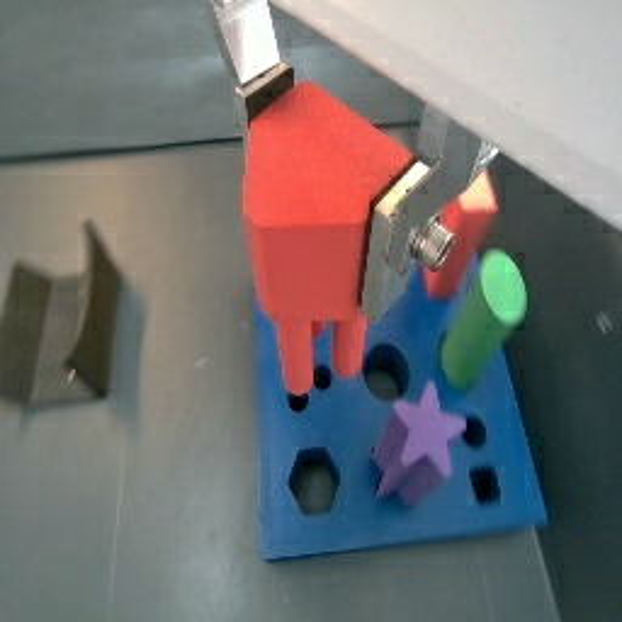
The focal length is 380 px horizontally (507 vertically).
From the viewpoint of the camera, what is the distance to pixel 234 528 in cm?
34.9

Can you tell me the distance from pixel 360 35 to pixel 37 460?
433 millimetres

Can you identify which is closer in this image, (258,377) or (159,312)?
(258,377)

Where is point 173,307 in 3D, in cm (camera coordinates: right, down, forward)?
(-14.9, -0.3, 43.5)

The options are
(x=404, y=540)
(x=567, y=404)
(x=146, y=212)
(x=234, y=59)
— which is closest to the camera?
(x=234, y=59)

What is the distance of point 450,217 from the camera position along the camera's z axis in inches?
12.21

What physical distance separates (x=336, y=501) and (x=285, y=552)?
50 mm

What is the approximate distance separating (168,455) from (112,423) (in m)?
0.07

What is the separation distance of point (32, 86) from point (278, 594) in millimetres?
560

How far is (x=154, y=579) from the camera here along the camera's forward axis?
336mm

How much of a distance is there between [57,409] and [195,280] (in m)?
0.18

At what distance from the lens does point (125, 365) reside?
0.41 m

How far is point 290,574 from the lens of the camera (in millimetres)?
335

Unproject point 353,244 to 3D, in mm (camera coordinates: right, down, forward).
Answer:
(15, -15, 116)

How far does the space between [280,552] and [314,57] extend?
450 mm

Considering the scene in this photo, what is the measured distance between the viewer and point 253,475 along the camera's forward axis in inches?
14.43

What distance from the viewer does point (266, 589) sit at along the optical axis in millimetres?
331

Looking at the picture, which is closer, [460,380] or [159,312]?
[460,380]

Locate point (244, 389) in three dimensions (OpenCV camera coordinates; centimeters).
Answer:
(-6.3, 6.2, 39.8)

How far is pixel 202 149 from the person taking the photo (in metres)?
0.52

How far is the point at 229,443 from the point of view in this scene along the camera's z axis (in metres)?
0.38

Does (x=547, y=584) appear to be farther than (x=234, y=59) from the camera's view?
Yes

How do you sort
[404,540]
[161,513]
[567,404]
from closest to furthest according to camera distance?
[404,540] < [567,404] < [161,513]
